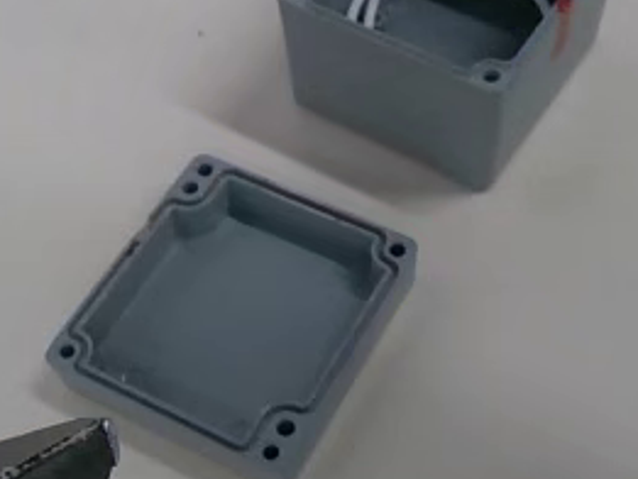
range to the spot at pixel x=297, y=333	26 cm.
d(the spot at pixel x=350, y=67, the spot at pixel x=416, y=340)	8 cm.
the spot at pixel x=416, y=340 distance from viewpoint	26 cm.
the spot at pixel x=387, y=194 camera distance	29 cm.
